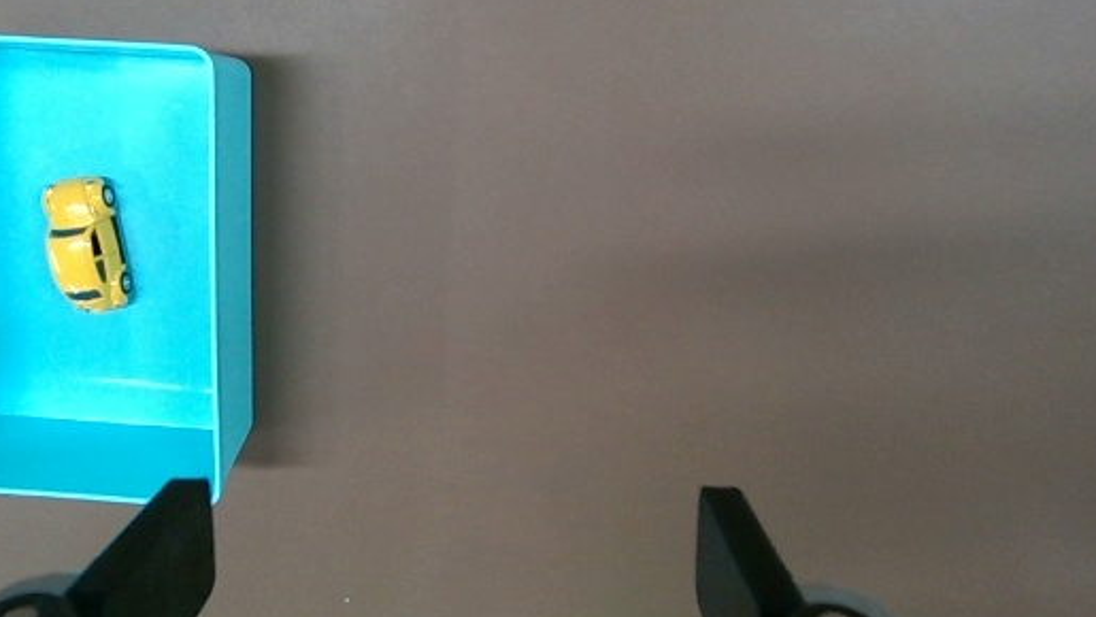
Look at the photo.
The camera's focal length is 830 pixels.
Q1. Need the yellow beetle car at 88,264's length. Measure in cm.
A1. 10.1 cm.

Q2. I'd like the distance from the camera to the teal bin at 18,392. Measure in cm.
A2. 67.1 cm.

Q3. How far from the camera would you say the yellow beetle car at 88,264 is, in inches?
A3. 24.0 in.

